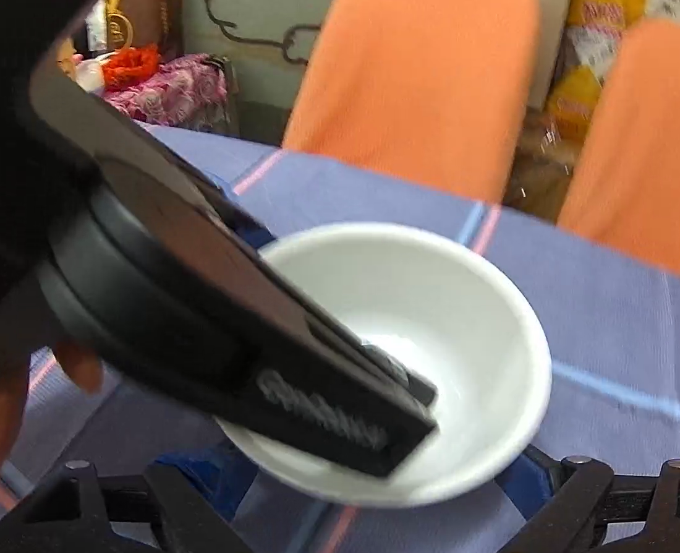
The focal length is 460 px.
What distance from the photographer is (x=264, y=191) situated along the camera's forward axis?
0.302 meters

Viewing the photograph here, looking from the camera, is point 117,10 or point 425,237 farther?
point 117,10

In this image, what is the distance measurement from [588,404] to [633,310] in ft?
0.265

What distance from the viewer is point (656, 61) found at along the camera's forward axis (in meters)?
0.510

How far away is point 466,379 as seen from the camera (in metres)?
0.154

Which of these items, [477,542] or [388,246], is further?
[388,246]

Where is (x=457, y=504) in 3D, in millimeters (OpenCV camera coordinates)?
(42, 83, 150)

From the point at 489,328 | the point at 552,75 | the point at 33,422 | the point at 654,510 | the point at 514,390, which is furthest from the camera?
the point at 552,75

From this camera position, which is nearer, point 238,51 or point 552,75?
point 552,75

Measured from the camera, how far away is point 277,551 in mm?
139

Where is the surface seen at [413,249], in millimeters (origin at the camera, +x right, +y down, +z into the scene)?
(28, -10, 174)

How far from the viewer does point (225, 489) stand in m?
0.101

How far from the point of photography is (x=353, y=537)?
14.2 centimetres

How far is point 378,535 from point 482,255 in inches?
6.59

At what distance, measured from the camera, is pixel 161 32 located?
1.299 metres

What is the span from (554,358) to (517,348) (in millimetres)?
81

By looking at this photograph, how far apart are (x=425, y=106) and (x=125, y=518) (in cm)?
69.7

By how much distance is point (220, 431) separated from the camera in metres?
0.175

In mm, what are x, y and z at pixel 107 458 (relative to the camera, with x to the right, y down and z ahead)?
(-97, 71, 161)

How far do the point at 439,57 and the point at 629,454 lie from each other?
24.85 inches

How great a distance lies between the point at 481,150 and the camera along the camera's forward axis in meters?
0.637

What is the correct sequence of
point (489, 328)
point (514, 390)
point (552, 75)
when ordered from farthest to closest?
point (552, 75)
point (489, 328)
point (514, 390)

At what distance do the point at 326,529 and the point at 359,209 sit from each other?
0.194m
